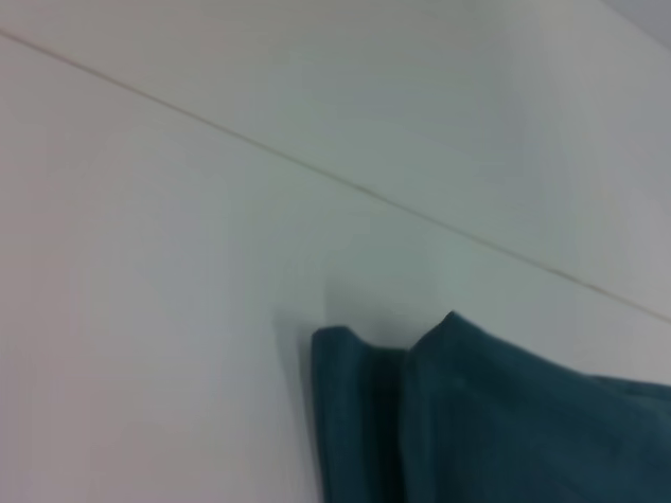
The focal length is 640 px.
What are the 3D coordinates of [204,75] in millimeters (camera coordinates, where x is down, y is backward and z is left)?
(-86, -316, 64)

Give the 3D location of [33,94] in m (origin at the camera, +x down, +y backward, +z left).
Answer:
(-0.060, -0.249, 0.116)

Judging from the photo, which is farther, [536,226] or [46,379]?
[536,226]

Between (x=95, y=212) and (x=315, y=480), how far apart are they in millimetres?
123

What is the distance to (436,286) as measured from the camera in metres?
0.321

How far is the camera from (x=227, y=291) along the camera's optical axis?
0.809ft

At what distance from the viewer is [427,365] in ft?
0.817

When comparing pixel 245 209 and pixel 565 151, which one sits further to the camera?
pixel 565 151

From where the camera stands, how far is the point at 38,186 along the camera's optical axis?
226 mm

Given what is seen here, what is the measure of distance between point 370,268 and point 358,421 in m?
0.084

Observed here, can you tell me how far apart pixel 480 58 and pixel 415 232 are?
25.4 cm

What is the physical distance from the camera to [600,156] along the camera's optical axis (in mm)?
550

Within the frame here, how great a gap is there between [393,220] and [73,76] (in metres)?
0.163

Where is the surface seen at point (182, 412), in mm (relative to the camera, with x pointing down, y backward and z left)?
(52, -208, 49)

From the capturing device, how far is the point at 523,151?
1.544 ft

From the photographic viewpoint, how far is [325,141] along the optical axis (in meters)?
0.341

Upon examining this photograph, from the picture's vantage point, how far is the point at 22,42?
0.856 feet

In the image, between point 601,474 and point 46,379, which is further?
point 601,474

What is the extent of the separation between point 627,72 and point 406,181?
1.695 feet

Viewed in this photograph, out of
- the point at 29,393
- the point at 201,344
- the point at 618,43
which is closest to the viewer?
the point at 29,393

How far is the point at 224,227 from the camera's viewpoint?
265 millimetres

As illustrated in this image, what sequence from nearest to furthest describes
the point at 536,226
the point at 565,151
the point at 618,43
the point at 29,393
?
the point at 29,393
the point at 536,226
the point at 565,151
the point at 618,43

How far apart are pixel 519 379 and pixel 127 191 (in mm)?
177
